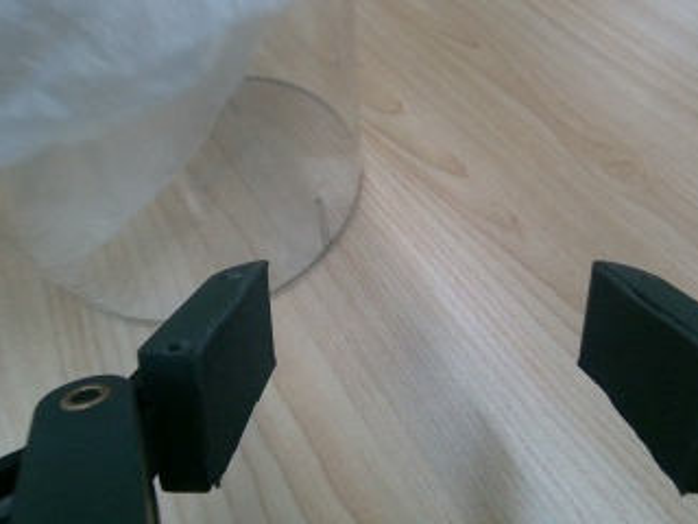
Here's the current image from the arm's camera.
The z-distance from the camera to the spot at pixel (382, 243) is 194 millimetres.
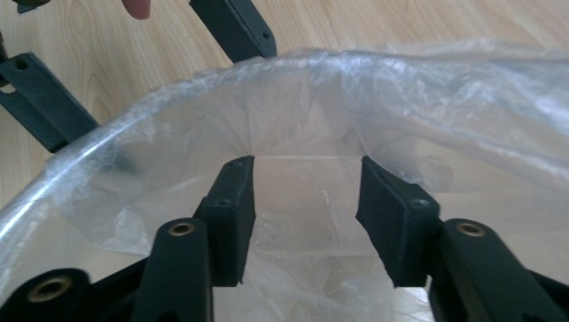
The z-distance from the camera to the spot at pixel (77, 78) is 274 millimetres.
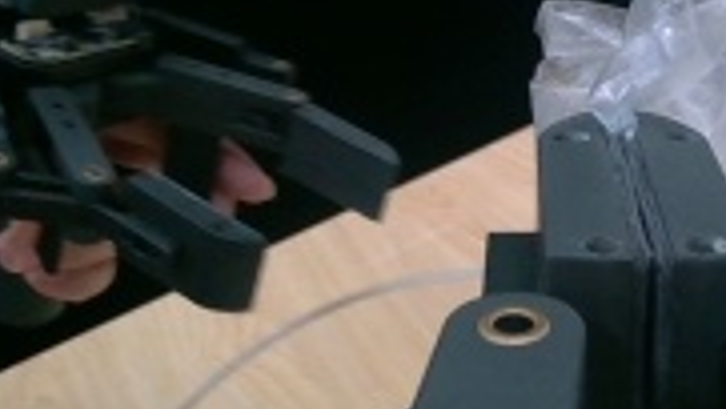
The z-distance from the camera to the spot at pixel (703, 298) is 76 millimetres.
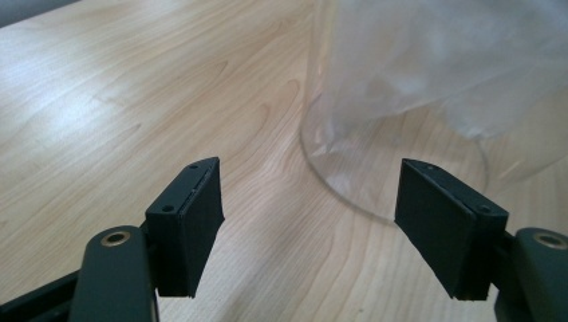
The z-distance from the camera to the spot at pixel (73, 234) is 156 millimetres.
